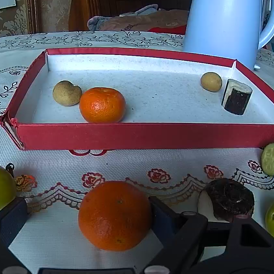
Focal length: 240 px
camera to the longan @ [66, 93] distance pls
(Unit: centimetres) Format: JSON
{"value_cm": 25.1}
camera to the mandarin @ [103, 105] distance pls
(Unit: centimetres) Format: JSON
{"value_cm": 22.2}
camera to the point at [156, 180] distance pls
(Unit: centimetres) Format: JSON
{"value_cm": 19.3}
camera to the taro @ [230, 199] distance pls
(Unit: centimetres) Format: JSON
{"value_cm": 15.7}
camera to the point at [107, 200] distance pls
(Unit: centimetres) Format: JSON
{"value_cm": 12.9}
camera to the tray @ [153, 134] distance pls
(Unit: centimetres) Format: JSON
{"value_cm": 20.7}
